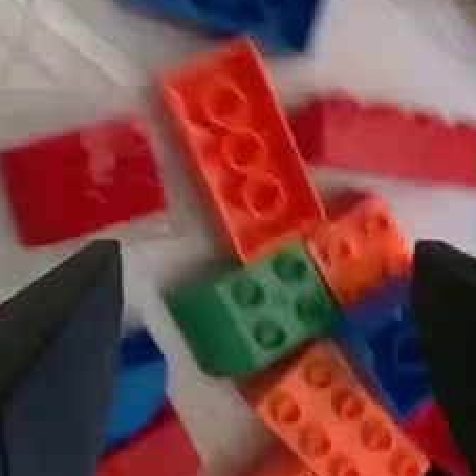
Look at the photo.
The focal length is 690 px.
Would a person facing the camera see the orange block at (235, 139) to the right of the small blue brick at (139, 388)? no
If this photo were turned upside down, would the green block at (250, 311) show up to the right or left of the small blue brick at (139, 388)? left
